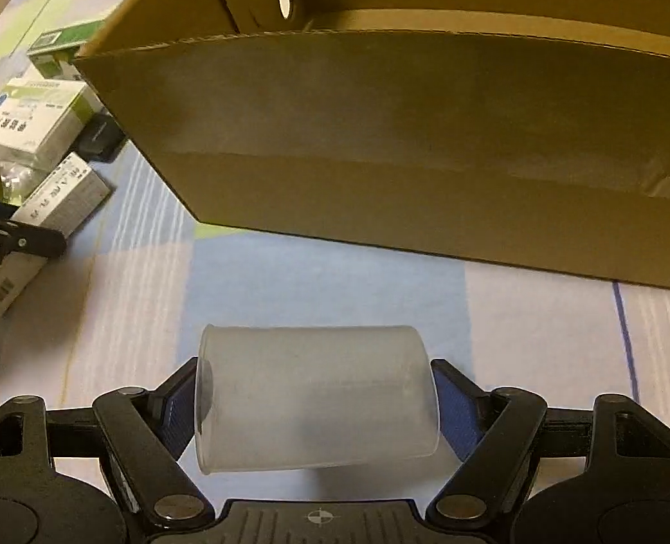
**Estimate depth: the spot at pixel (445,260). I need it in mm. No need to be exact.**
231

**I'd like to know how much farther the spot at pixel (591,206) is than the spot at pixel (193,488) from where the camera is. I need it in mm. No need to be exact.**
90

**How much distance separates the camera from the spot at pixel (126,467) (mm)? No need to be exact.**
66

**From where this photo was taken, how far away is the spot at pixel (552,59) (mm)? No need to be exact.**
106

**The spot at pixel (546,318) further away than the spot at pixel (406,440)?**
Yes

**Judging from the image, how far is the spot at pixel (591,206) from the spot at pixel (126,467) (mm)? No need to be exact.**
161

